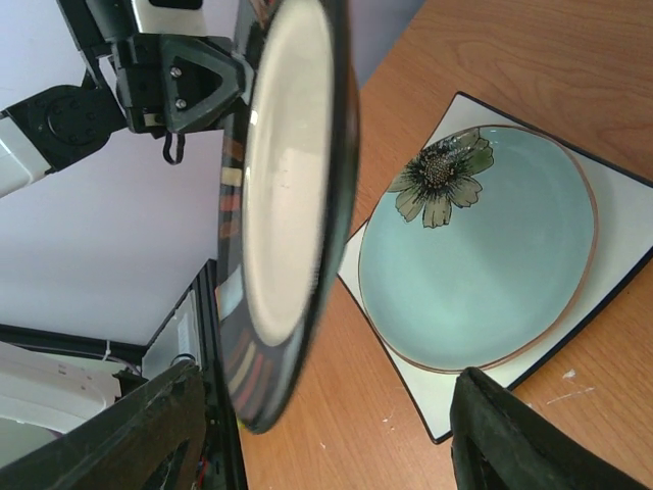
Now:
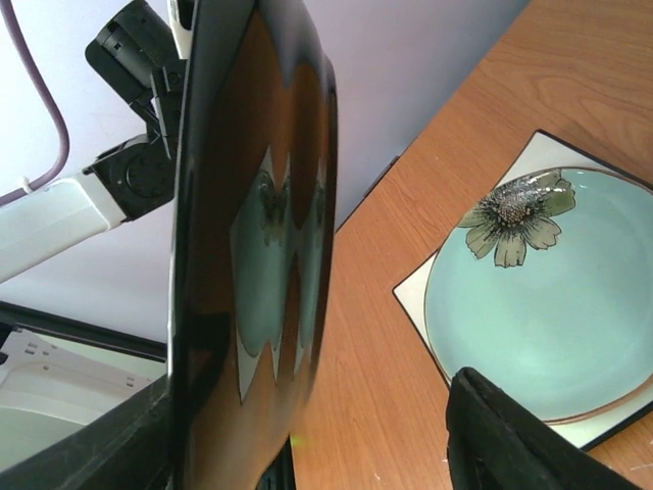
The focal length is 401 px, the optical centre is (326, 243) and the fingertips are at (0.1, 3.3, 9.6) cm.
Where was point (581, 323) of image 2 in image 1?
[501, 273]
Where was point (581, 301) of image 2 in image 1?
[501, 253]
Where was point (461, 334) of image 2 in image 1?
[393, 296]
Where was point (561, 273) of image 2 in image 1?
[483, 228]
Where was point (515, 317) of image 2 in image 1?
[443, 274]
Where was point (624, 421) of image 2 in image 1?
[541, 359]
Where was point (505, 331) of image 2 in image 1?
[434, 288]
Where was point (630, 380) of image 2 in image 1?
[543, 320]
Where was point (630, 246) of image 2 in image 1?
[543, 197]
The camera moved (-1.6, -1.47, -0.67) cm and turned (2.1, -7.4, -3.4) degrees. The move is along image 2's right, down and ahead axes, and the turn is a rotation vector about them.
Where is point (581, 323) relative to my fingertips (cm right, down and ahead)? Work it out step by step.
Same point in image 1: (501, 273)
Lens distortion: small
Without the rotation = (501, 273) rotated by (-2.1, 7.4, 3.4) degrees = (565, 303)
Parallax in y = 303 - 323 = -20 px
Pixels from centre = 303 - 243 = 60 px
Depth = (focal length * move down - pixels from centre * move ahead) / parallax = (401 * (-1.47) - 60 * (-0.67)) / (-20) = (-589.47 - (-40.2)) / (-20) = -549.27 / (-20) = 27.5 cm
Right of the camera ≈ 17.8 cm
Down from the camera ≈ 5.5 cm
Offset = (right, down, depth) - fingertips = (17.8, 5.5, 27.5) - (0.1, 3.3, 9.6) = (17.7, 2.2, 17.9) cm
Is that point where the fingertips would close? no
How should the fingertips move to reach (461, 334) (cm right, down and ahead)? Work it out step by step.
Same point in image 1: (393, 296)
Lens distortion: small
Without the rotation = (393, 296) rotated by (-2.1, 7.4, 3.4) degrees = (444, 318)
Parallax in x = 444 - 461 = -17 px
Pixels from centre = 444 - 326 = 118 px
Depth = (focal length * move right - pixels from centre * move ahead) / parallax = (401 * (-1.6) - 118 * (-0.67)) / (-17) = (-641.6 - (-79.06)) / (-17) = -562.54 / (-17) = 33.1 cm
Right of the camera ≈ 11.3 cm
Down from the camera ≈ 7.6 cm
Offset = (right, down, depth) - fingertips = (11.3, 7.6, 33.1) - (0.1, 3.3, 9.6) = (11.2, 4.3, 23.5) cm
Is that point where the fingertips would close? no
